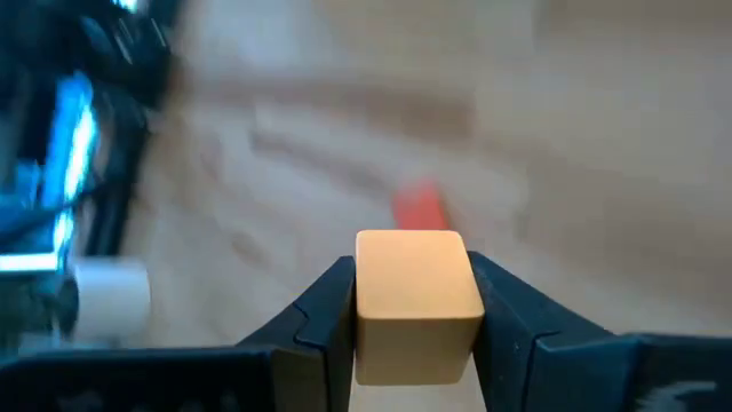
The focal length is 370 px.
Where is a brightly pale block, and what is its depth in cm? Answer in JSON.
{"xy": [418, 296], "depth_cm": 8.4}
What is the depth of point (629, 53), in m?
0.200
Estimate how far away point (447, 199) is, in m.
0.254
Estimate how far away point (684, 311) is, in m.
0.178
